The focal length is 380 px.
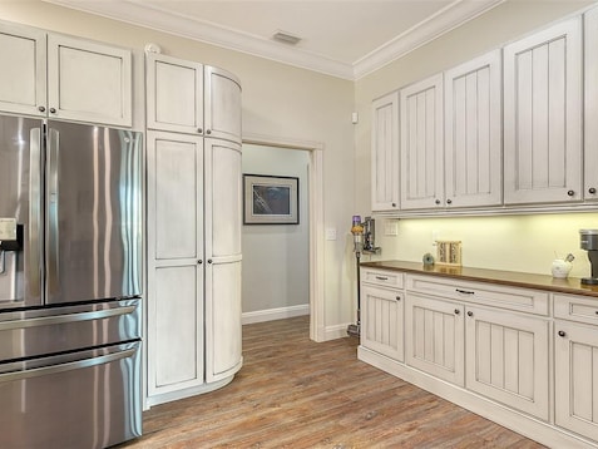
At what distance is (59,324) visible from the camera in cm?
208

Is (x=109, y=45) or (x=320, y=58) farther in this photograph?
(x=320, y=58)

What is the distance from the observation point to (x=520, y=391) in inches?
90.1

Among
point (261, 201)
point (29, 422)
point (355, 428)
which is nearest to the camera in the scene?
point (29, 422)

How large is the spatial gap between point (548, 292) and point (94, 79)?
124 inches

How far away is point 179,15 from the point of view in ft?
11.0

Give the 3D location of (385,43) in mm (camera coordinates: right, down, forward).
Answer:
(893, -1862, 3839)

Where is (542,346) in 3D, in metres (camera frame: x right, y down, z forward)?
(1.44, 0.72, 2.18)

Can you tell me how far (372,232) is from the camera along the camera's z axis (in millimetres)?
4211

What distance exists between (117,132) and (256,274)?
3180 millimetres

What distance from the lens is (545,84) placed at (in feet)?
7.62

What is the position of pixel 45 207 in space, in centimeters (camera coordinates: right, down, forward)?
(-136, -9, 208)

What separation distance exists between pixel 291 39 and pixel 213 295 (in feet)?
8.47

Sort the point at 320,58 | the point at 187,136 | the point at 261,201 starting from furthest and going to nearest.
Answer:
1. the point at 261,201
2. the point at 320,58
3. the point at 187,136

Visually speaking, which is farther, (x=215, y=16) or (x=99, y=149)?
(x=215, y=16)

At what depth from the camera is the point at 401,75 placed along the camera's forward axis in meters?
3.84

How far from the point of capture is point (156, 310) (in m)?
2.74

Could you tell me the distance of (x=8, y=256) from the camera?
2.01m

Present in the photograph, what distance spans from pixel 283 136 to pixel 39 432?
3.08 meters

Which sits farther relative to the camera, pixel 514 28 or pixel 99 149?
pixel 514 28

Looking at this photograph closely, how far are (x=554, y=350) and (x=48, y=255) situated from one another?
2873 mm

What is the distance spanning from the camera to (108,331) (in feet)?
7.29

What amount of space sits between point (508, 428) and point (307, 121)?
3.29 m
